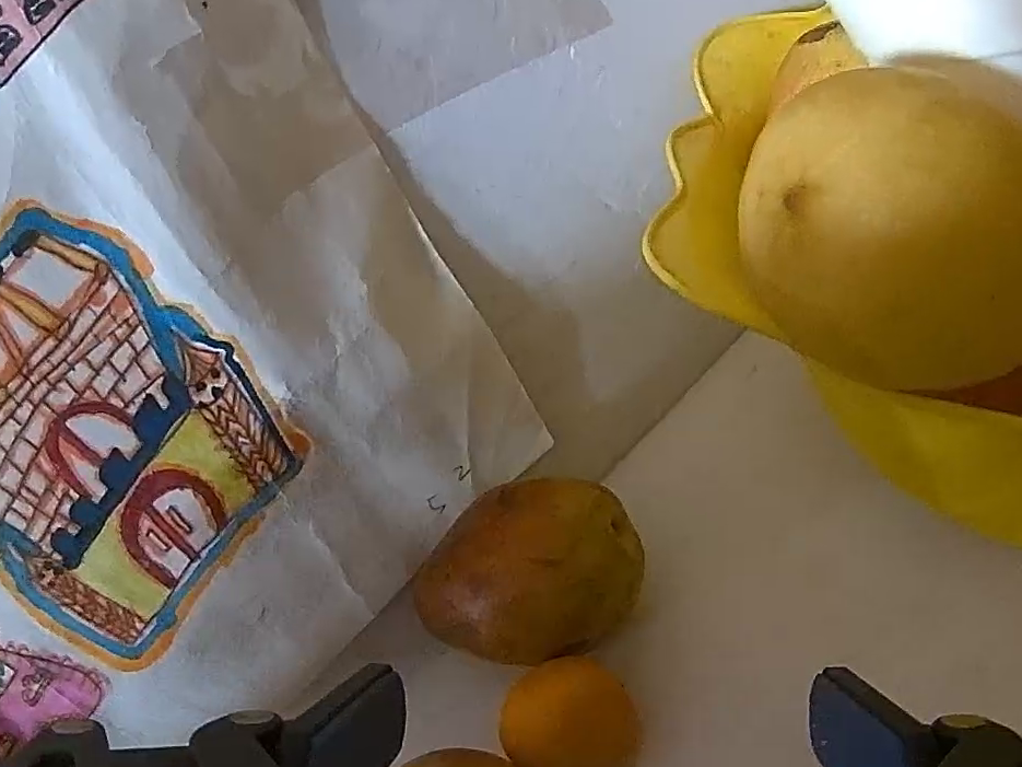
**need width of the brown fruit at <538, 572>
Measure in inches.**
2.6

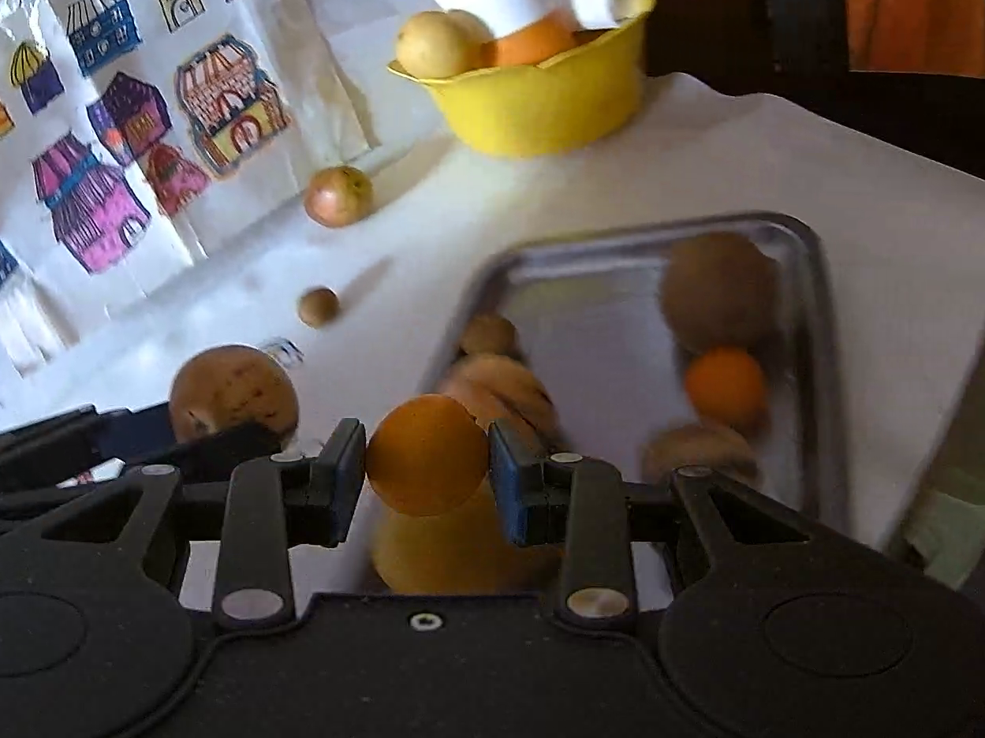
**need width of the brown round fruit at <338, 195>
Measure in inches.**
2.3

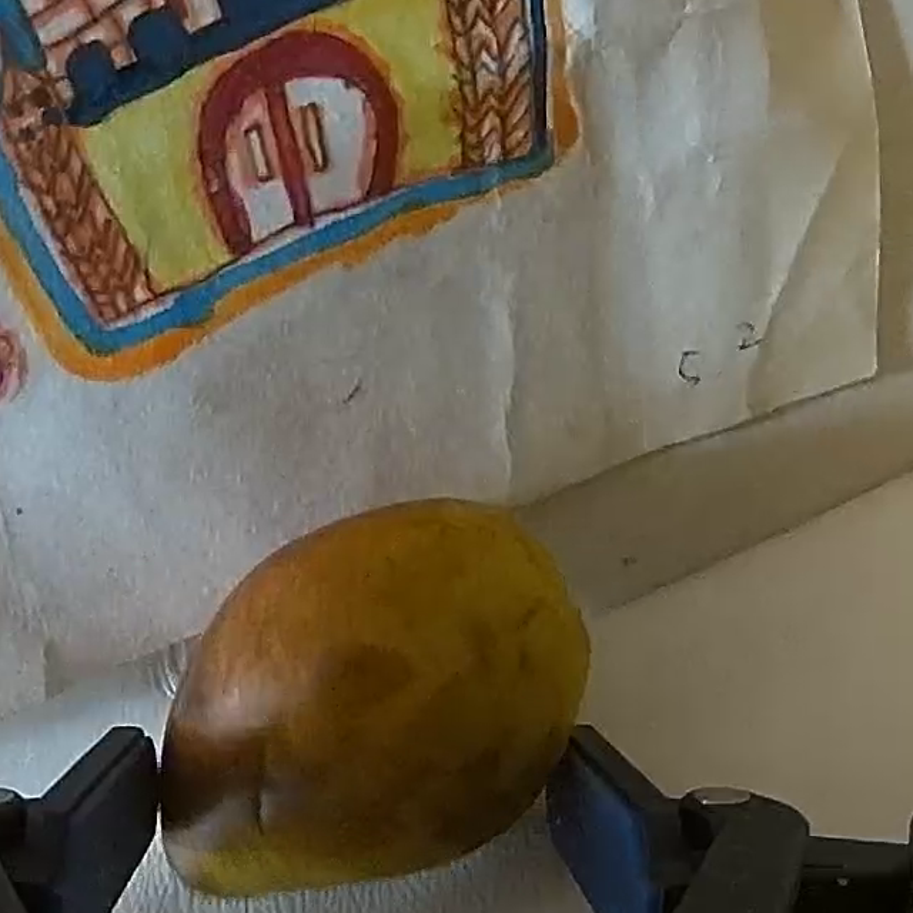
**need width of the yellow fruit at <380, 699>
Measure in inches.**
2.0

